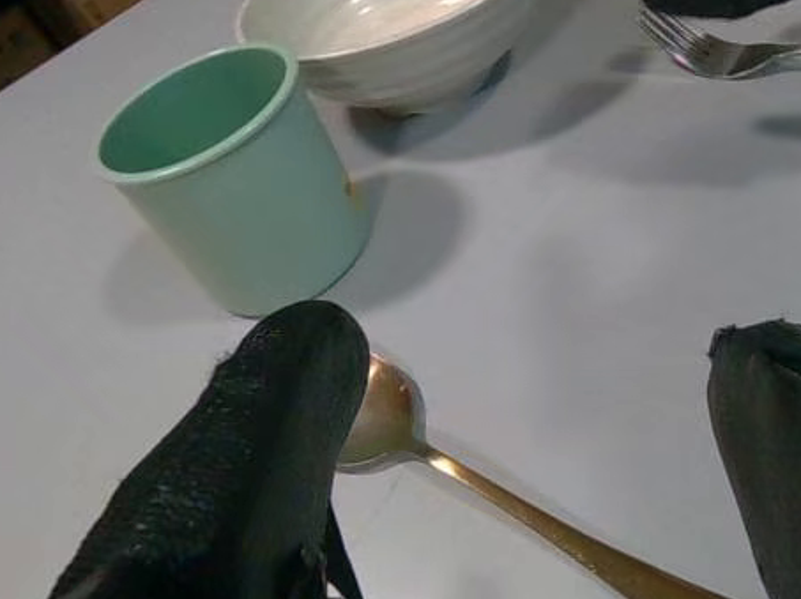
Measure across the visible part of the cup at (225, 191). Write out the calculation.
Physical size ≈ 7.0 cm
Edge pixels: (152, 227), (329, 142)
Size in pixels = √((329 - 152)² + (227 - 142)²) = 196 px
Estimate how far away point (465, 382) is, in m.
0.244
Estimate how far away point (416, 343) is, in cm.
26.2
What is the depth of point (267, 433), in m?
0.068
